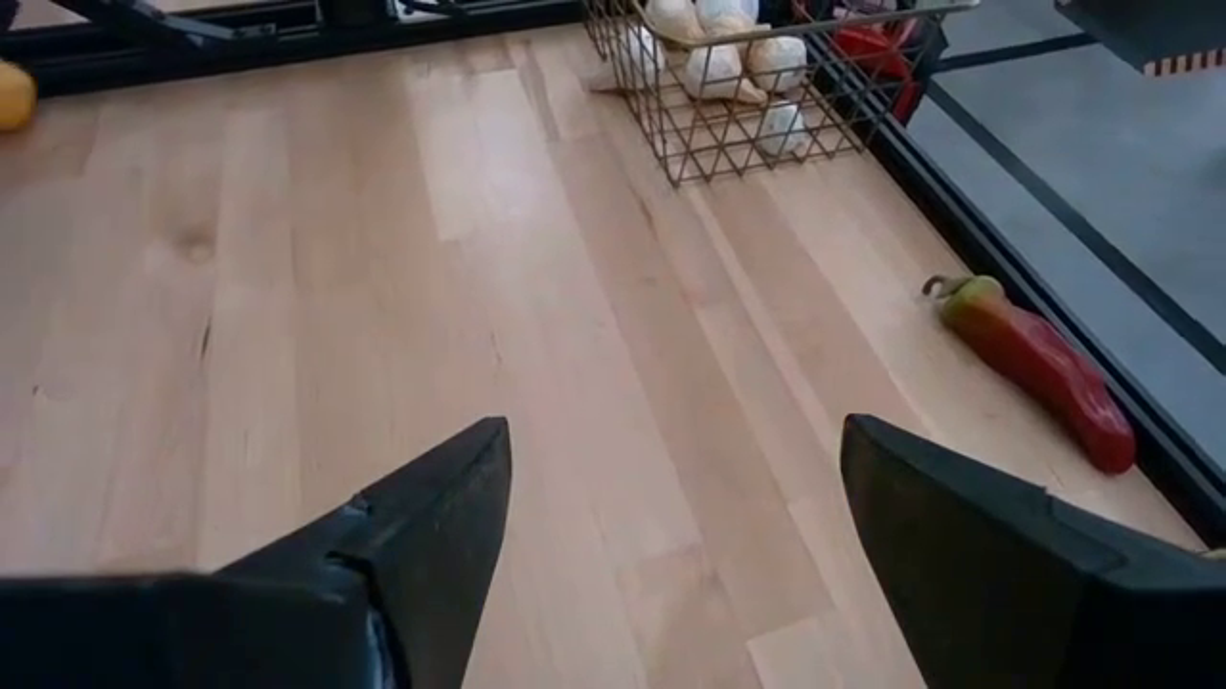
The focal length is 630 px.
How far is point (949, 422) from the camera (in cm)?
34.4
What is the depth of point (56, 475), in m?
0.315
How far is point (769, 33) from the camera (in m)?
0.456
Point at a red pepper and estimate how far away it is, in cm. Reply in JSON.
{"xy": [1016, 341], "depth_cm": 34.8}
